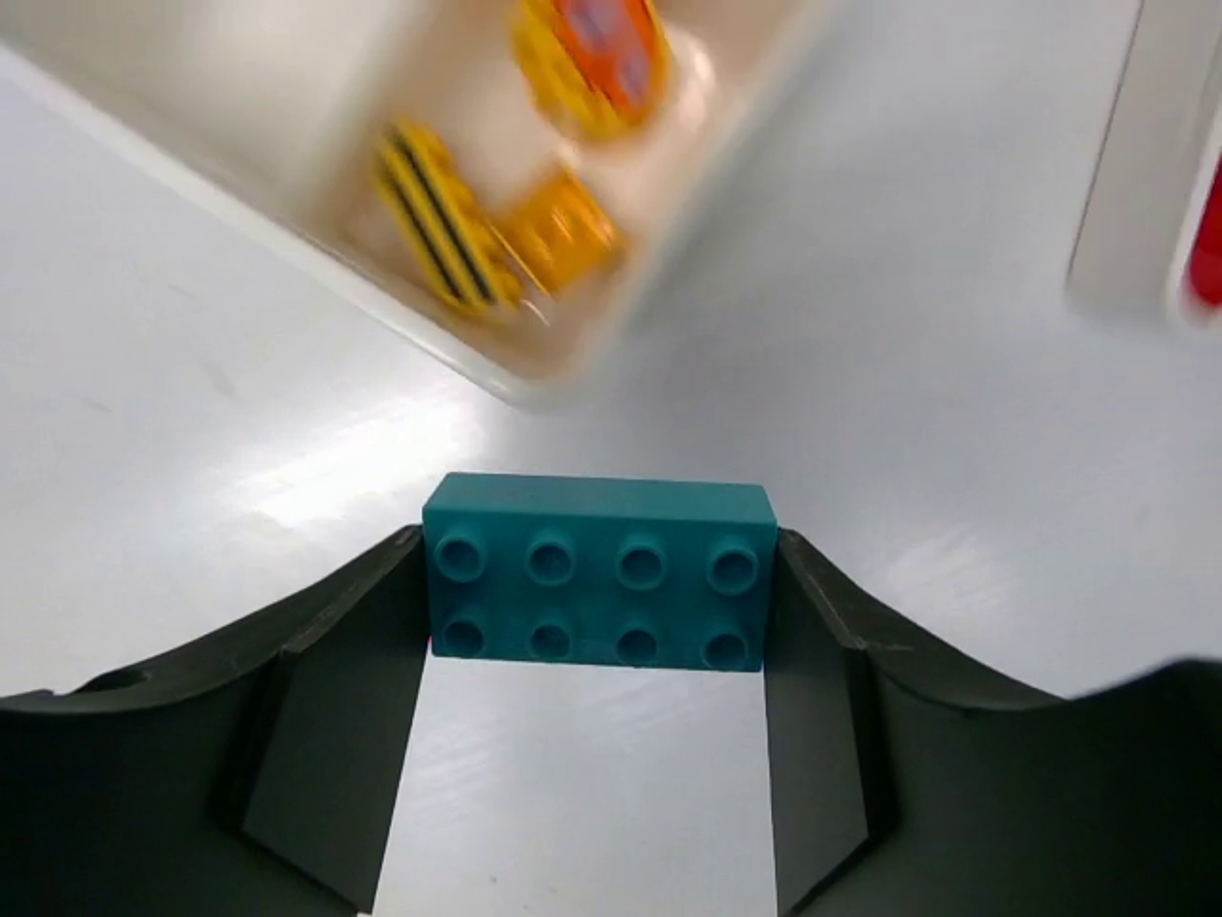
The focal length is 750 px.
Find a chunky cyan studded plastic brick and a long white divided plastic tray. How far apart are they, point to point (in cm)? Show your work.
Chunky cyan studded plastic brick: pixel (600, 572), depth ≈ 13.3 cm
Long white divided plastic tray: pixel (252, 104), depth ≈ 25.5 cm
Offset in the image plane ≈ 18.7 cm
Depth offset = 25.5 - 13.3 = 12.2 cm
Total distance = √(offset in the image plane² + depth offset²) = √(18.7² + 12.2²) = 22.3 cm
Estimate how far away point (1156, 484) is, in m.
0.291
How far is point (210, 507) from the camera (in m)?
0.273
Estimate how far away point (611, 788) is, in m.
0.298
